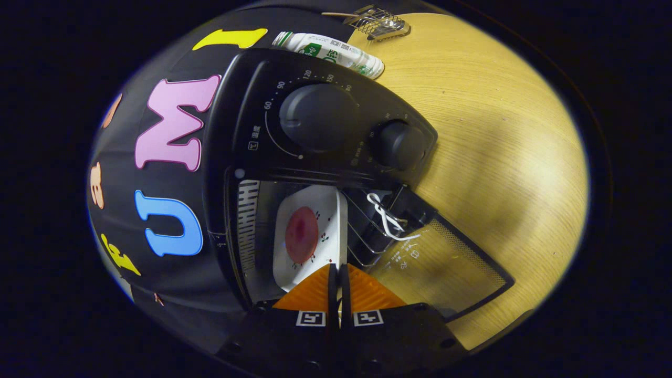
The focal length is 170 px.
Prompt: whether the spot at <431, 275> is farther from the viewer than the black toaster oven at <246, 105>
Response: yes

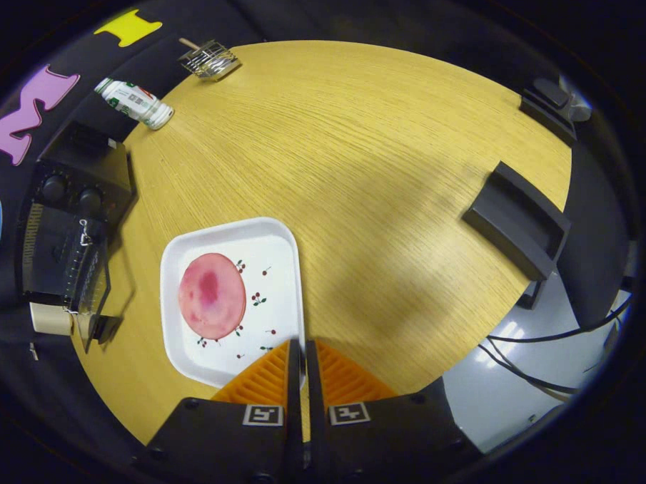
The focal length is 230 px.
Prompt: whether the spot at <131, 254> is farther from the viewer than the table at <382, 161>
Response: yes

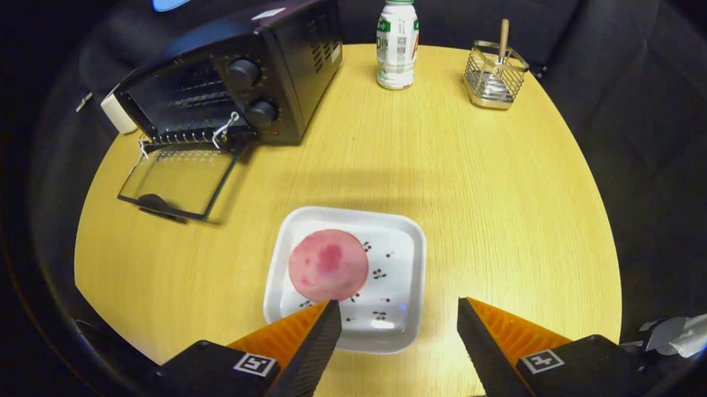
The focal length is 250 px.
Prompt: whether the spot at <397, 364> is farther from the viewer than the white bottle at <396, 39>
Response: no

